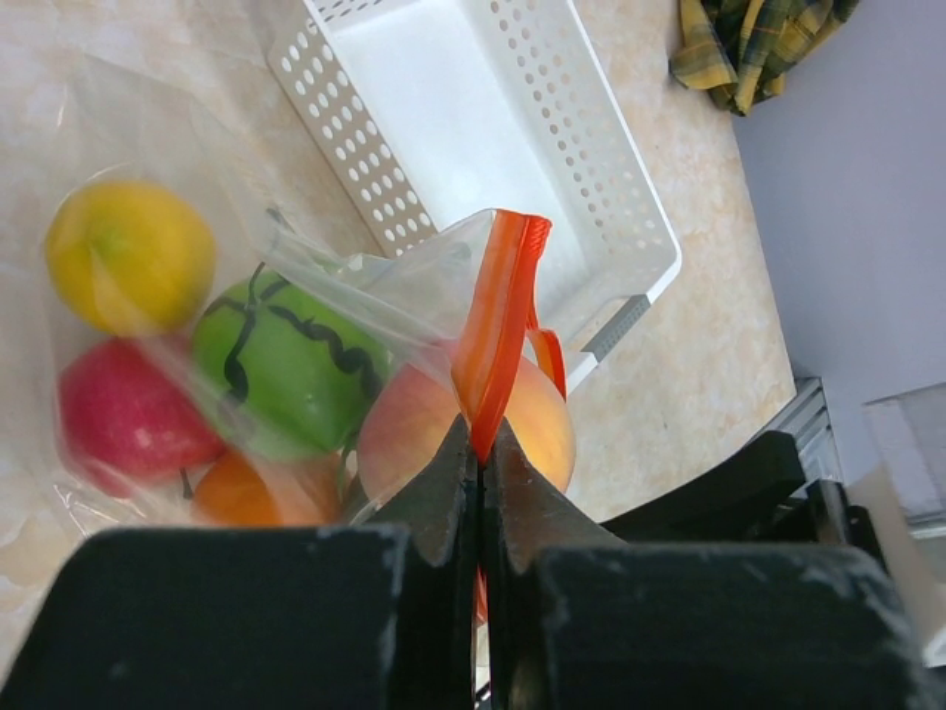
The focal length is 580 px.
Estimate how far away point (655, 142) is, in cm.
60.9
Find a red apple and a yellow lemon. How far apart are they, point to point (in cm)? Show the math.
Red apple: at (133, 428), depth ≈ 24.9 cm
Yellow lemon: at (129, 250), depth ≈ 25.1 cm
Gap across the image ≈ 7.8 cm
Depth gap = 25.1 − 24.9 = 0.2 cm
Distance = √(gap across the image² + depth gap²) = √(7.8² + 0.2²) = 7.8 cm
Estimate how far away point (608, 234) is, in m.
0.511
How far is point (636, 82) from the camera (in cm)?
59.5
